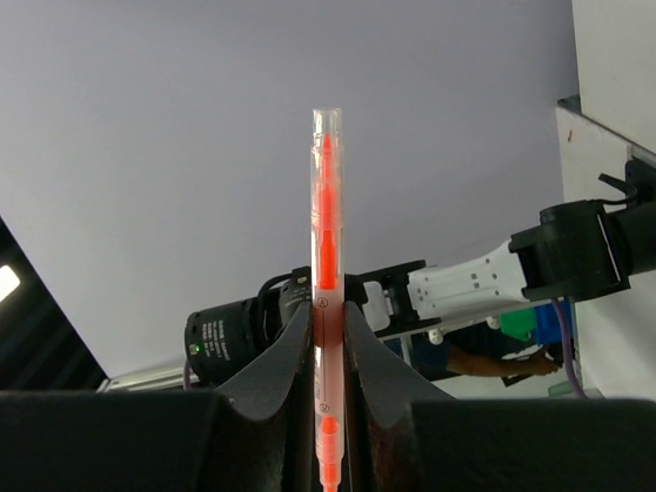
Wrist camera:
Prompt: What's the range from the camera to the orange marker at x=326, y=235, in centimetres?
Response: 12.8 centimetres

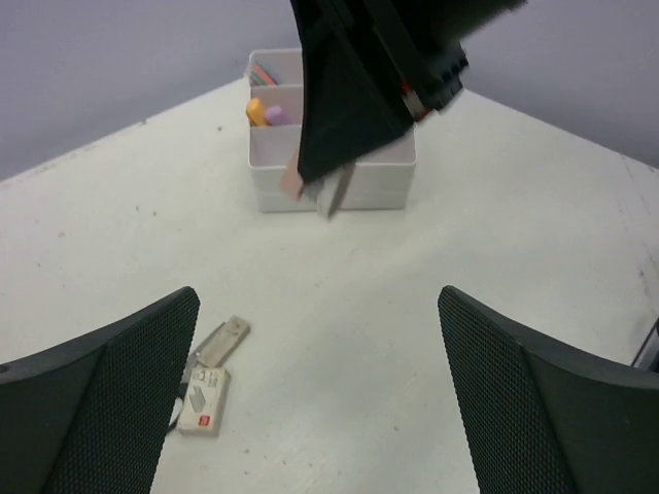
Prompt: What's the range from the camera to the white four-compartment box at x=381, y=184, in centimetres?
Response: 46.5 centimetres

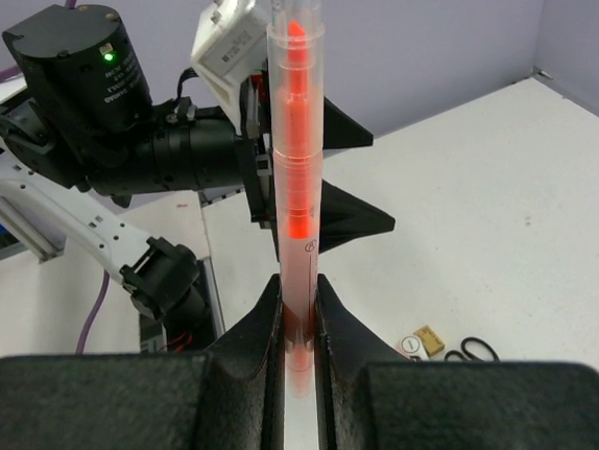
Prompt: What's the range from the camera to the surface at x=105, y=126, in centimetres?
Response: 24.4 centimetres

